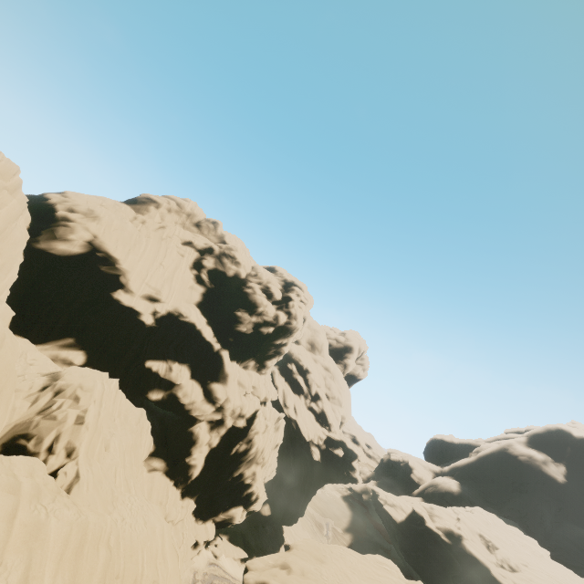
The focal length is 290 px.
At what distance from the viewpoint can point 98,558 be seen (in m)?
10.7

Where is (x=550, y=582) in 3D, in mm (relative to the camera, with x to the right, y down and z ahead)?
(39535, 44416, 44625)

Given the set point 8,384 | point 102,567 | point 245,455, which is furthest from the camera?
point 245,455

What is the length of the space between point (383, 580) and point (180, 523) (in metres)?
21.7

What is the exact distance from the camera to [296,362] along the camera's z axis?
66.6m

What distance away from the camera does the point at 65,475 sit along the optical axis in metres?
16.1

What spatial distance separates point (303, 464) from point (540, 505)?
58.8 m

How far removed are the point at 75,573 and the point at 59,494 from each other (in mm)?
3450

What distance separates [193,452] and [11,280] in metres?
23.6

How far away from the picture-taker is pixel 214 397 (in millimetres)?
35250

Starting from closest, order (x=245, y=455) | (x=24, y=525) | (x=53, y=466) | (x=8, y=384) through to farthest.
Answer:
(x=24, y=525) < (x=8, y=384) < (x=53, y=466) < (x=245, y=455)

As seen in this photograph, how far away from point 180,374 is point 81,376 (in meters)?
12.9

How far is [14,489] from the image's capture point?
1035 centimetres

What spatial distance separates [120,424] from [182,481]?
1030 cm

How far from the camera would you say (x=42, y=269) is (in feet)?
95.1

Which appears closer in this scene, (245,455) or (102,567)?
(102,567)

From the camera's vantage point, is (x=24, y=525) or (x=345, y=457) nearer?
(x=24, y=525)

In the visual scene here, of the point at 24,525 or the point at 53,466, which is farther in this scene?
the point at 53,466

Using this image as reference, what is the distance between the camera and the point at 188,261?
4253cm

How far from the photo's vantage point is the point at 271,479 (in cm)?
4903

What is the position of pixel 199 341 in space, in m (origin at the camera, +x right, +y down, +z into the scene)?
(-11.81, 6.34, 37.22)

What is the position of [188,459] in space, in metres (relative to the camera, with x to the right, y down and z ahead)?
(-11.05, 17.86, 31.14)

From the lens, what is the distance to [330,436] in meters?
56.8
